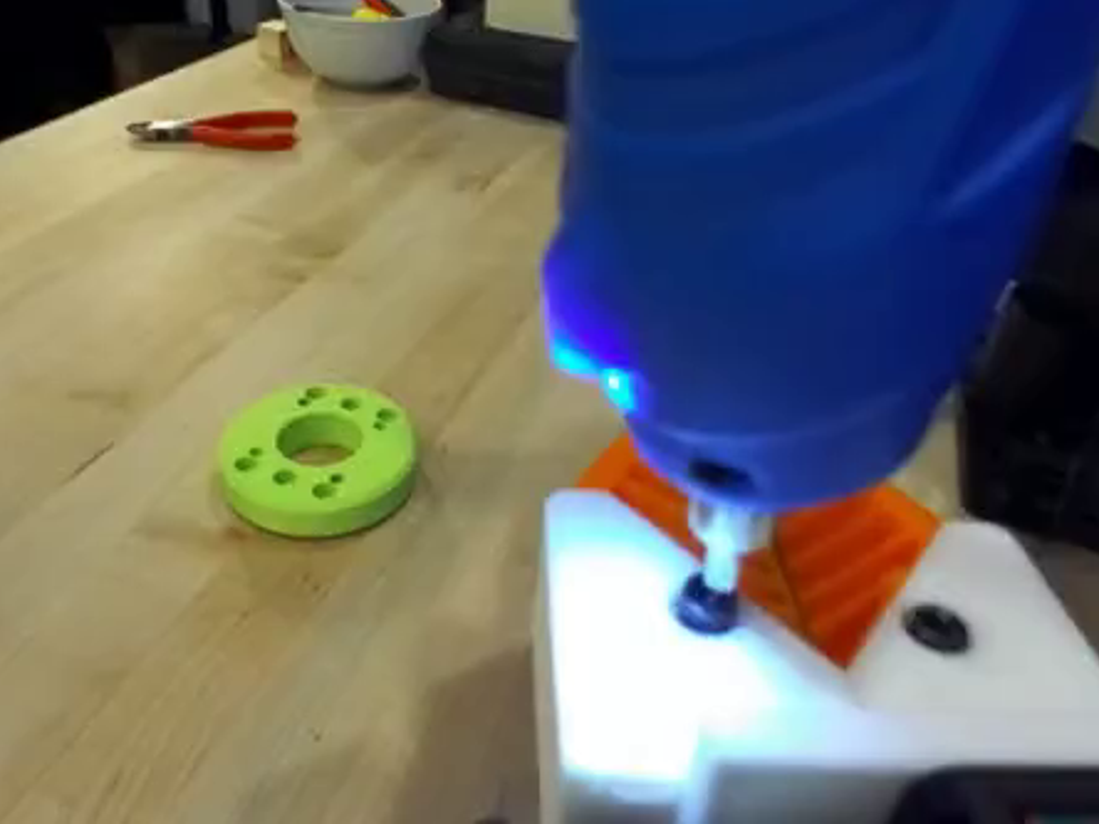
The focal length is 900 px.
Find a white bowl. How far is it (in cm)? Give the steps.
Location: (357, 53)
Edges: (290, 32), (424, 32)
Size in the image = 424 - 290 = 134 px
Real size ≈ 12.0 cm
Distance = focal length × real size / size in the image = 900 × 12.0 / 134 = 80.6 cm
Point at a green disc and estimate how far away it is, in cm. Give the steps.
Location: (320, 441)
Edges: (219, 460), (414, 460)
Size in the image = 414 - 219 = 195 px
Real size ≈ 8.4 cm
Distance = focal length × real size / size in the image = 900 × 8.4 / 195 = 38.8 cm
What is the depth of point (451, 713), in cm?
31.9
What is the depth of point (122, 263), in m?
0.560
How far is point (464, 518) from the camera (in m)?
0.399
